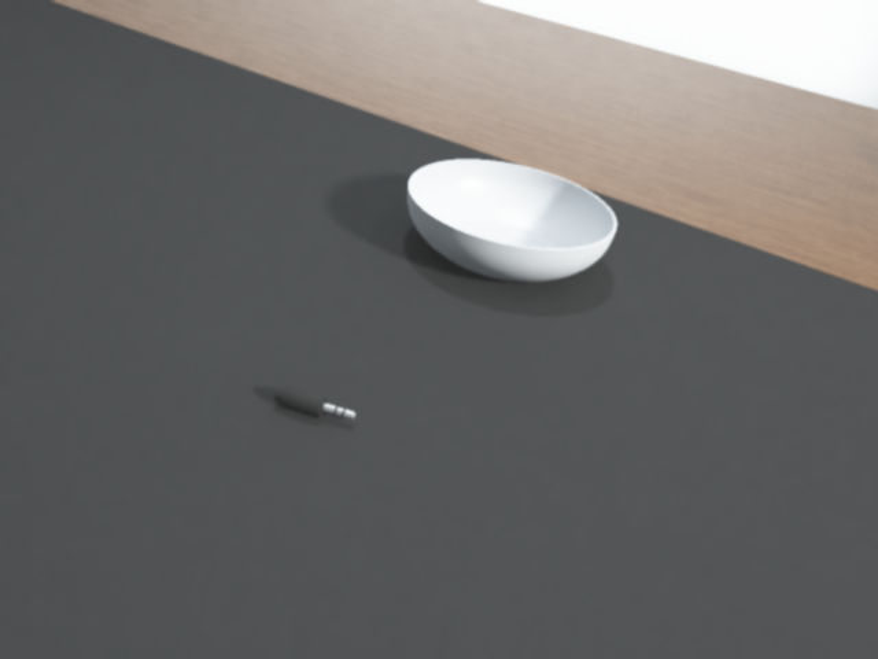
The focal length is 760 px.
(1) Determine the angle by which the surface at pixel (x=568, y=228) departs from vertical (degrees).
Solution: 48
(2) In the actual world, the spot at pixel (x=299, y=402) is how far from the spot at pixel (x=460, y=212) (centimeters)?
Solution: 23.2
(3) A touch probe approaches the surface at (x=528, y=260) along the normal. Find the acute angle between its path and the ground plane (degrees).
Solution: 9
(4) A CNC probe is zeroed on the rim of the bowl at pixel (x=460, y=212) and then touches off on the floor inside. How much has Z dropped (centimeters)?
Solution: 3.3
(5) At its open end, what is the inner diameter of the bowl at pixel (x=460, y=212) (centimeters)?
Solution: 12.5
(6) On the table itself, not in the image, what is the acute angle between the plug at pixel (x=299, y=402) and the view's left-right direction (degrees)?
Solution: 15
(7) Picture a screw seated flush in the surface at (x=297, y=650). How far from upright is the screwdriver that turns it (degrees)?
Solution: 0
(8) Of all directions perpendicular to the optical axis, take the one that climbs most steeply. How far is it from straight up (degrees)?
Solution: 32
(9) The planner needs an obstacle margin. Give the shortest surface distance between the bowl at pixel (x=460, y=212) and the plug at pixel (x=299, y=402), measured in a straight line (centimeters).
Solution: 13.6
